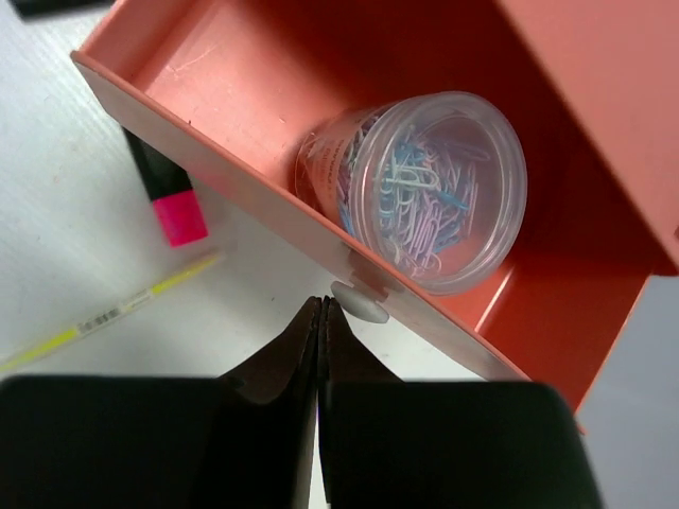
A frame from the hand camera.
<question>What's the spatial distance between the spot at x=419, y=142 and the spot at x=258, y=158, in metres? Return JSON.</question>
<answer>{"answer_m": 0.061}</answer>
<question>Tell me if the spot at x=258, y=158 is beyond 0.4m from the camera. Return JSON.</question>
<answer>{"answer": false}</answer>
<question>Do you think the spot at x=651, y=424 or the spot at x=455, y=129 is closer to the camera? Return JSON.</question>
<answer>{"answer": "spot at x=455, y=129"}</answer>
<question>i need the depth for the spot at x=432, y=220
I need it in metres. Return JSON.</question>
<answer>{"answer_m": 0.128}</answer>
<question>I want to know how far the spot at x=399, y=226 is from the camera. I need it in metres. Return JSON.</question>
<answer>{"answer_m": 0.123}</answer>
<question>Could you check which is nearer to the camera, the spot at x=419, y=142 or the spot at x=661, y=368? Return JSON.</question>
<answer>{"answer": "spot at x=419, y=142"}</answer>
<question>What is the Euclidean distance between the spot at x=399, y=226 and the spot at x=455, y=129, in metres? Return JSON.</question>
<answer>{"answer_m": 0.033}</answer>
